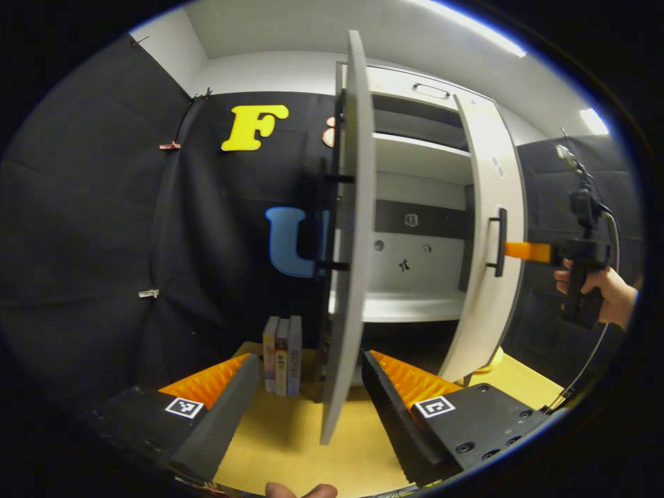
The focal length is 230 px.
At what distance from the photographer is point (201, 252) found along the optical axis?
80.8 cm

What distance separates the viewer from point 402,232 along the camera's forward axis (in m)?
0.725

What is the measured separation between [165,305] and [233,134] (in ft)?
3.028

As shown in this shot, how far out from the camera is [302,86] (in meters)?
0.879

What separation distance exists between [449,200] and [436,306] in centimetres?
46.0

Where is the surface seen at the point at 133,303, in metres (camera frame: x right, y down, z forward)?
(-0.720, 0.226, 0.540)

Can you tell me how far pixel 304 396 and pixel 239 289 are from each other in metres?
0.559

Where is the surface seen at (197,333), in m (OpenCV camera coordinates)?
(-0.607, 0.444, 0.807)

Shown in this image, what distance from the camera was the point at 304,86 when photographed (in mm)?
880

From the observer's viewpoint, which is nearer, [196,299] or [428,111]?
[428,111]

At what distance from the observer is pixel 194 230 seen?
78.8cm

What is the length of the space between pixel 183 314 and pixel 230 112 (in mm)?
1118

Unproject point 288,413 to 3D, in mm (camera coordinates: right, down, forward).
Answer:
(-101, 499, 427)

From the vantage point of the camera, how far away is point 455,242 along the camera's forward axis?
2.416ft

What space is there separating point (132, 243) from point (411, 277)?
1.017 metres

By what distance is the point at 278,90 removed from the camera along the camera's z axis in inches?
34.23

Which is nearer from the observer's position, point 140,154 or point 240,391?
point 240,391

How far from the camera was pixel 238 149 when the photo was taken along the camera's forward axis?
2.721ft

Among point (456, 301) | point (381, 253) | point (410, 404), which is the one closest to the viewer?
point (410, 404)

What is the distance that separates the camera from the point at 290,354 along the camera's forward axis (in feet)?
1.717

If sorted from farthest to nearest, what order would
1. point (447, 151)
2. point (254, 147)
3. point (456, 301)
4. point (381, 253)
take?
point (254, 147) > point (381, 253) > point (456, 301) > point (447, 151)

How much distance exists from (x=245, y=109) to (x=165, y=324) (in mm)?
1217

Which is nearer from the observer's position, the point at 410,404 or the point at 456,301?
the point at 410,404
